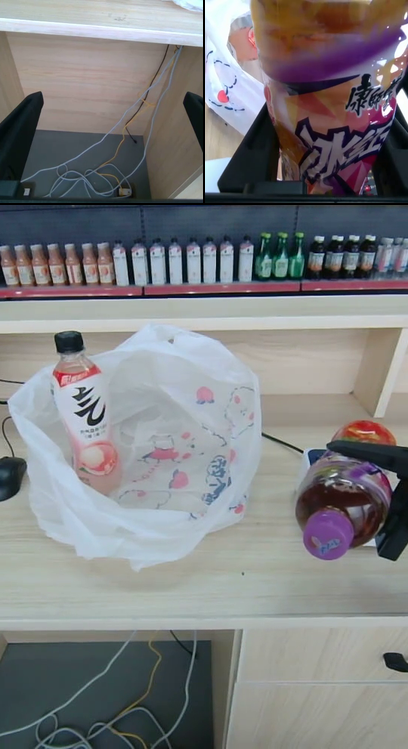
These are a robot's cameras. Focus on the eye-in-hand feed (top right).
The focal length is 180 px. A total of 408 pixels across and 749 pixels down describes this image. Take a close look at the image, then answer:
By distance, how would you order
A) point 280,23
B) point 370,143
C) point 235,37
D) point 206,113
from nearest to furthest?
point 280,23
point 370,143
point 206,113
point 235,37

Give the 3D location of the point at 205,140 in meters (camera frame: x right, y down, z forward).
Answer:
(-0.106, 0.041, 0.194)

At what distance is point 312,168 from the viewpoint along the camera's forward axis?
0.266ft

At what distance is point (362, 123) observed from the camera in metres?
0.070

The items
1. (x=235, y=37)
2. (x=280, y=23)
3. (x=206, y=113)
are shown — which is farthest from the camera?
(x=235, y=37)

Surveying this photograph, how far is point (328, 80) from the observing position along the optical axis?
6.1cm

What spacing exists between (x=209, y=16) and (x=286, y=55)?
0.161m

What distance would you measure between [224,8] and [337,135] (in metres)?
0.244

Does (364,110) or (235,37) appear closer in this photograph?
(364,110)

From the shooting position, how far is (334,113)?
67mm

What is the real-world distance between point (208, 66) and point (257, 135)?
0.155 meters

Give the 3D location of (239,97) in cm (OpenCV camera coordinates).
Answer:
(-7.5, -0.4, 20.8)

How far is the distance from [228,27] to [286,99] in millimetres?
230

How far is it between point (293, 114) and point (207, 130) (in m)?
0.170

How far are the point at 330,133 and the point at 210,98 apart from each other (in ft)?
0.575

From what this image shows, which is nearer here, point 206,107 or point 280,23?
point 280,23

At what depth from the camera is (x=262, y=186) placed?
0.061m

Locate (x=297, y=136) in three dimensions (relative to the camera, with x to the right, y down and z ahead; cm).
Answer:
(-0.4, 1.4, 7.6)

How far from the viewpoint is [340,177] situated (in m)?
0.083

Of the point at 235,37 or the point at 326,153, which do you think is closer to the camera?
the point at 326,153

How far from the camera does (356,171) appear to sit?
0.271 feet

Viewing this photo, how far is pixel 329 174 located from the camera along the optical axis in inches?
3.20

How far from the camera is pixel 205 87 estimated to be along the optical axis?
0.669 ft
